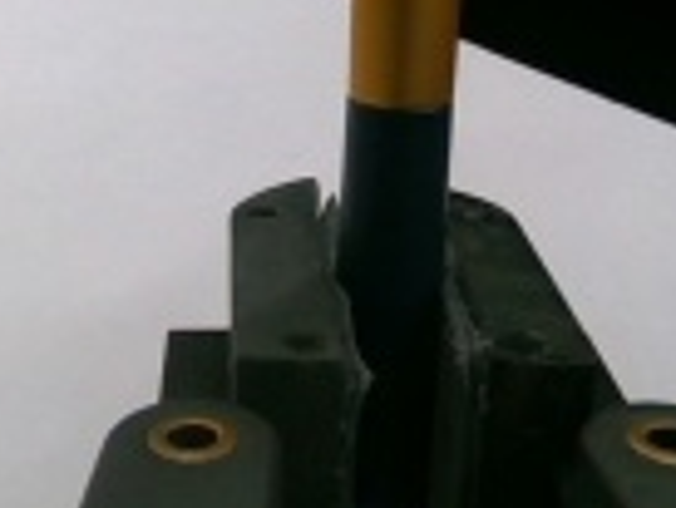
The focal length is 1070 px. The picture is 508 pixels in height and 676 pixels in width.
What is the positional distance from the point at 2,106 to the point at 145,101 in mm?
55

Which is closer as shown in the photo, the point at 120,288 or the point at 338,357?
the point at 338,357

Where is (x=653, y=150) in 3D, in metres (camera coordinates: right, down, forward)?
(0.131, -0.043, 0.461)

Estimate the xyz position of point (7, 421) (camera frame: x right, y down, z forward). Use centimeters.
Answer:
(-8.0, 4.1, 25.4)

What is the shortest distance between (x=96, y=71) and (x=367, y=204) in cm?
35.0

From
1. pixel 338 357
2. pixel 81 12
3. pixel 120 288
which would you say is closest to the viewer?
pixel 338 357

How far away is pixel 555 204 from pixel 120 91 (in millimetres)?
170

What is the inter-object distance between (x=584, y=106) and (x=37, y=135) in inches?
9.59

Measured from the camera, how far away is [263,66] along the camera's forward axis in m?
0.46

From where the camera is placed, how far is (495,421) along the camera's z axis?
82 mm

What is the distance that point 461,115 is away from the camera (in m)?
0.45

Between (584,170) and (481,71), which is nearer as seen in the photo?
(584,170)

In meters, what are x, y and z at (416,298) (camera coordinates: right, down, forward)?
(0.006, 0.004, 0.092)

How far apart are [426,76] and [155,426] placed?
36 mm

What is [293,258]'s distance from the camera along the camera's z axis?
9.6 centimetres

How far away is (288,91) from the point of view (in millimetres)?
439

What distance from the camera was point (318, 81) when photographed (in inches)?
17.83

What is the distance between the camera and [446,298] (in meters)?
0.09

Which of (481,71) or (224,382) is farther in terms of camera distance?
(481,71)

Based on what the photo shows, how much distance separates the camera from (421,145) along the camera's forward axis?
0.292 feet

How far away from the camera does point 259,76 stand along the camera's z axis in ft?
1.46

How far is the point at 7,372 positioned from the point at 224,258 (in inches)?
3.36

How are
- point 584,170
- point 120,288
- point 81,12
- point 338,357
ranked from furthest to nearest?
point 81,12 > point 584,170 > point 120,288 > point 338,357
